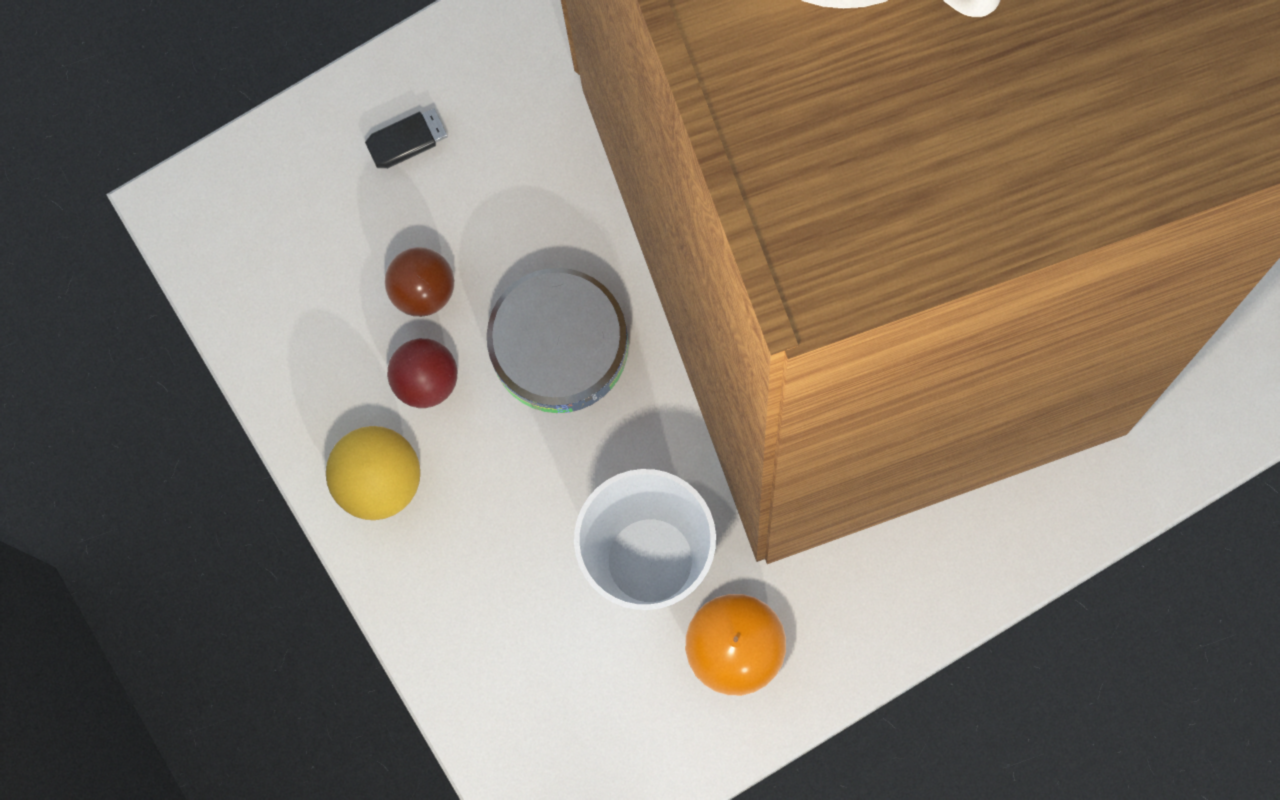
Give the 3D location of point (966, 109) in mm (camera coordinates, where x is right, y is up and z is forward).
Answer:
(123, 110, 974)

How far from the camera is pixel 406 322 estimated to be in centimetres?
159.8

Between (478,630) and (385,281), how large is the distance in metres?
0.22

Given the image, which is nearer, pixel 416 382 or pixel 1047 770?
pixel 416 382

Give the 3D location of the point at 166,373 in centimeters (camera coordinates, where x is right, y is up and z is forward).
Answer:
(-44.8, 2.5, 244.1)

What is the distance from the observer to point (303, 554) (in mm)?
2404

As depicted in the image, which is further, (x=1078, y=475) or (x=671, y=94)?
(x=1078, y=475)

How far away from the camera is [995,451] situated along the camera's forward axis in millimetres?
1426

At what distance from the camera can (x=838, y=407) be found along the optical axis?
1.10 m

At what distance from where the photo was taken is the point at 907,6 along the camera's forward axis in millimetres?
982

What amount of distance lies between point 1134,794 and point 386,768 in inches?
26.78

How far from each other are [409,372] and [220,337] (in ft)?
0.44

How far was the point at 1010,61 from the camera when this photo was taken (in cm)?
97.7

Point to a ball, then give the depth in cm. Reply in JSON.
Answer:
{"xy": [419, 281], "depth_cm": 155.9}

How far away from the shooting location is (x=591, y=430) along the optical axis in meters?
1.58

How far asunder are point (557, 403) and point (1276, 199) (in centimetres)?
63.7

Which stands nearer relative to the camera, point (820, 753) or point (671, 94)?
point (671, 94)

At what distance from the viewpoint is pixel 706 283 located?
115.3 cm
